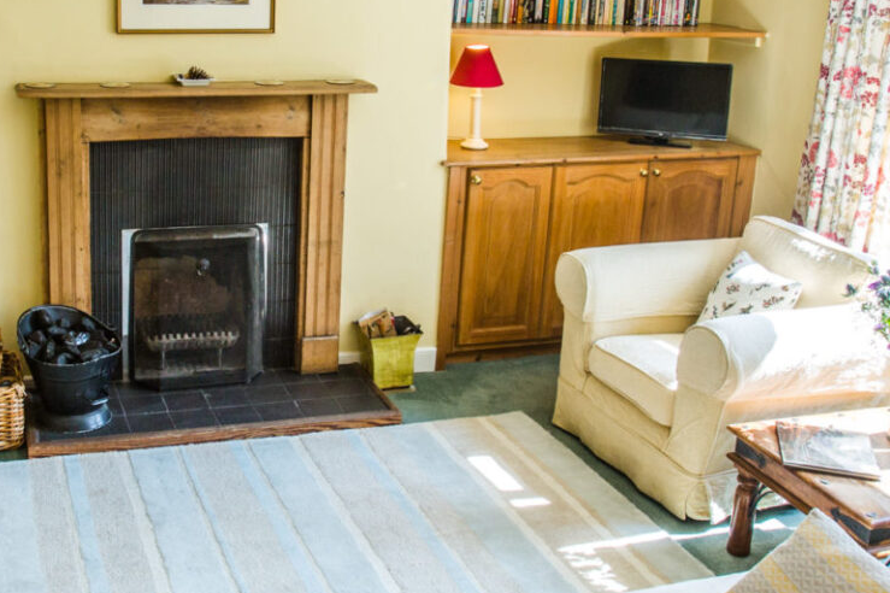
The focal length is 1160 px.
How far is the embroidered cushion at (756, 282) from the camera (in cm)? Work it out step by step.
Edge pixels: (710, 291), (801, 291)
Real size ≈ 31.6 cm
Size in pixels = 801 - 710 = 91 px
Depth = focal length · real size / size in pixels = 1160 · 31.6 / 91 = 402.8 cm
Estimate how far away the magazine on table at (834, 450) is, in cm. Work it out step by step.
Edge pixels: (777, 442), (876, 458)
Real size ≈ 27.5 cm
Size in pixels = √((876 - 777)² + (458 - 442)²) = 100 px
Depth = focal length · real size / size in pixels = 1160 · 27.5 / 100 = 319.0 cm
